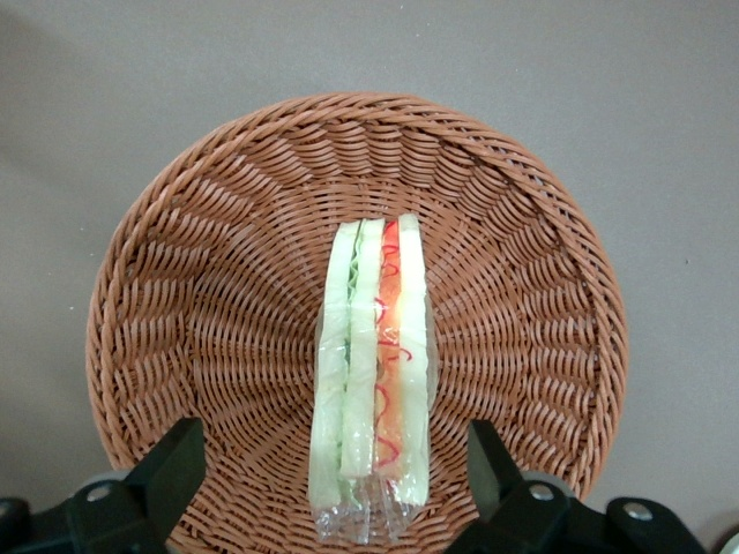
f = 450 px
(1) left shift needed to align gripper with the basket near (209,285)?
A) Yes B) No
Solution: A
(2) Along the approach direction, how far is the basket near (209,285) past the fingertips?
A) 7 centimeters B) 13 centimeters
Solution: B
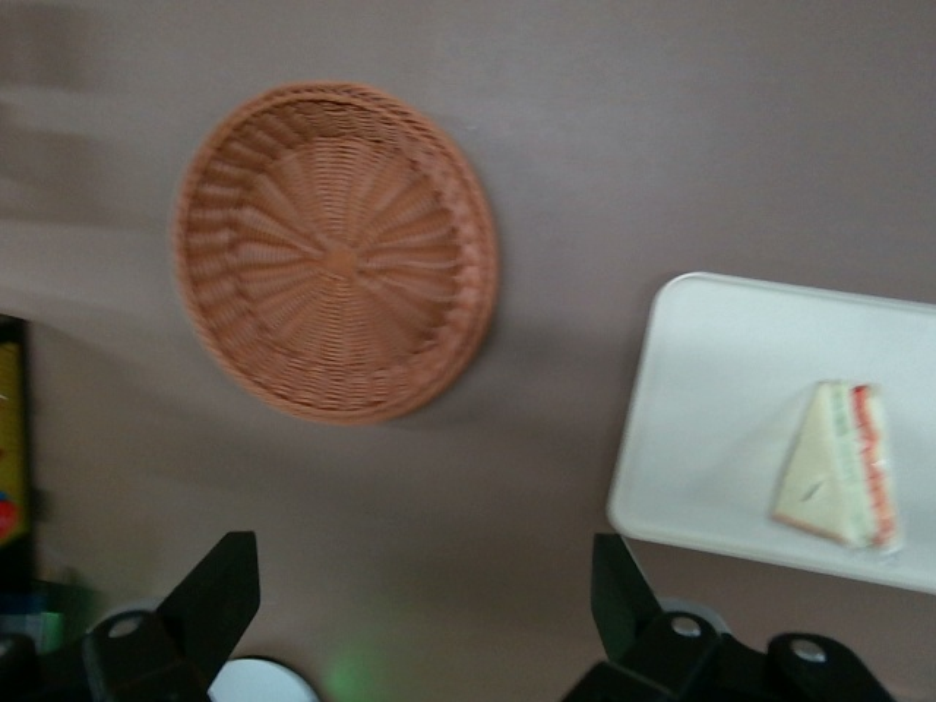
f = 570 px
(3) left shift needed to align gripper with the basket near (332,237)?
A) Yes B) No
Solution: A
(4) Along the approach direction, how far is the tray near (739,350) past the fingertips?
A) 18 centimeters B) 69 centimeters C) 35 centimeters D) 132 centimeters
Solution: C
